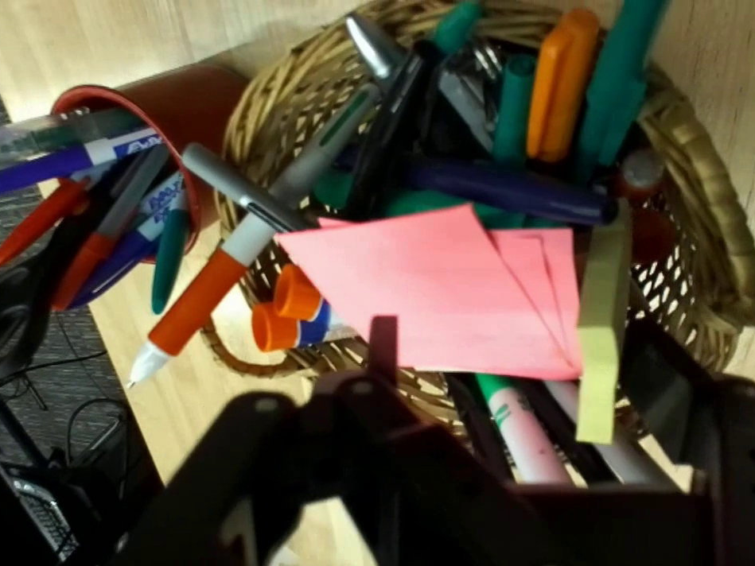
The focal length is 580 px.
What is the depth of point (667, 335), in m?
0.149
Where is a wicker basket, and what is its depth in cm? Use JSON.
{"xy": [282, 114], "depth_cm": 19.7}
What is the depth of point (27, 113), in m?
0.402
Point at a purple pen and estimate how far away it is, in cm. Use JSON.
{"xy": [77, 157], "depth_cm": 28.0}
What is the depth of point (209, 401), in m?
0.498
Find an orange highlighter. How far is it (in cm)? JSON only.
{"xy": [569, 44], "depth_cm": 12.6}
